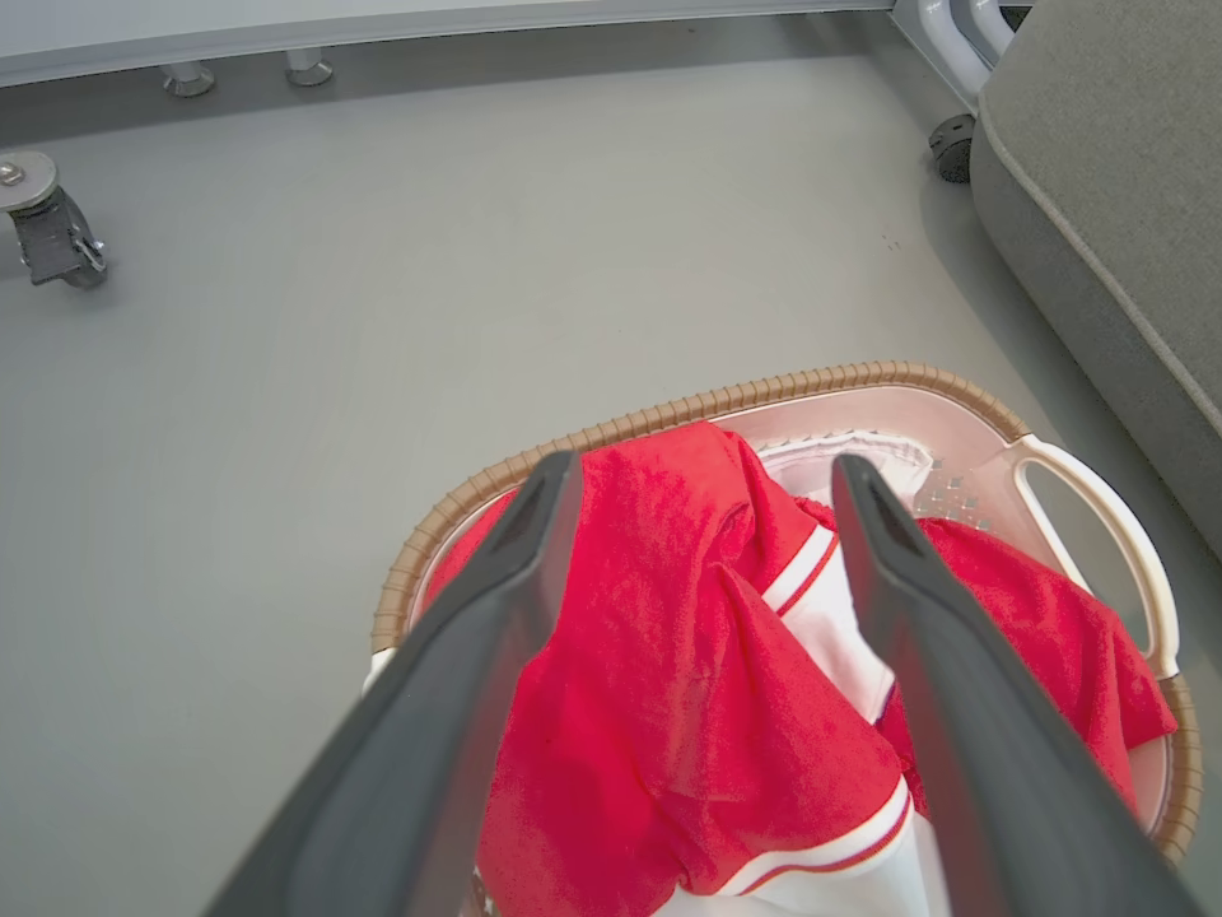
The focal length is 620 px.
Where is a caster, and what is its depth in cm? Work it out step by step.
Location: (951, 138)
Opposite edges: (952, 119), (952, 182)
Apparent span = 182 - 119 = 63 px
Physical span ≈ 6.0 cm
Distance = focal length × physical span / apparent span = 620 × 6.0 / 63 = 59.0 cm
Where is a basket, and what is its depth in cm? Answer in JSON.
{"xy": [900, 399], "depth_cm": 30.8}
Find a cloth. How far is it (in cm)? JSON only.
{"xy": [708, 778], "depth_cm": 22.7}
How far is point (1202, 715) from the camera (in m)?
0.399
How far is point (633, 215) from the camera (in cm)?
50.9
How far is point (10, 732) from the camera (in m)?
0.293
